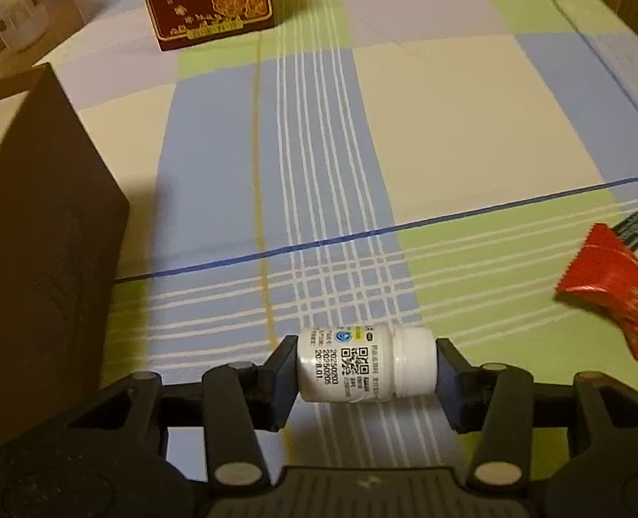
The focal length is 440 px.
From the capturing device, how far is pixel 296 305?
9.10 inches

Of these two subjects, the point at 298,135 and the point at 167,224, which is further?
the point at 298,135

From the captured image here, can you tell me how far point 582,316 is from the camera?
0.682ft

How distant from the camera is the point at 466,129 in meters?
0.279

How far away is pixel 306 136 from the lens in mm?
289

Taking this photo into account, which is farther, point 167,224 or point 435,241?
point 167,224

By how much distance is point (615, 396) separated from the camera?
0.245 ft

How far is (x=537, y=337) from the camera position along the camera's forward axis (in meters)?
0.206

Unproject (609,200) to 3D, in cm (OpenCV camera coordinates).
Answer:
(18.7, -3.7, 24.1)

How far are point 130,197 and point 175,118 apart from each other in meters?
0.075

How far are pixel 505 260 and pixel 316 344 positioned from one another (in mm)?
142

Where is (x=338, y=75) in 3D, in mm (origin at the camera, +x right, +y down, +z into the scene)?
(12, -139, 317)

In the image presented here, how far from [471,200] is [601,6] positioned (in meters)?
0.340

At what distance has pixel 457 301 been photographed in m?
0.222

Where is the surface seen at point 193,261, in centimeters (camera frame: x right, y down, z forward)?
(-7.3, 0.2, 25.0)

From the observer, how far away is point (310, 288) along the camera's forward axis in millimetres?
235

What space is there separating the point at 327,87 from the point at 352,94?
0.070 ft

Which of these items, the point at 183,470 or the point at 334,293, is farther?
the point at 334,293

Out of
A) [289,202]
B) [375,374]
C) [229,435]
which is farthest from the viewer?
[289,202]

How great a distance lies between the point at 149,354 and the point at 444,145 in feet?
0.721

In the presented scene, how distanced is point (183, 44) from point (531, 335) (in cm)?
36.2

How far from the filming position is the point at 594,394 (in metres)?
0.075

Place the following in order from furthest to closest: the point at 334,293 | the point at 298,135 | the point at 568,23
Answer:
the point at 568,23, the point at 298,135, the point at 334,293
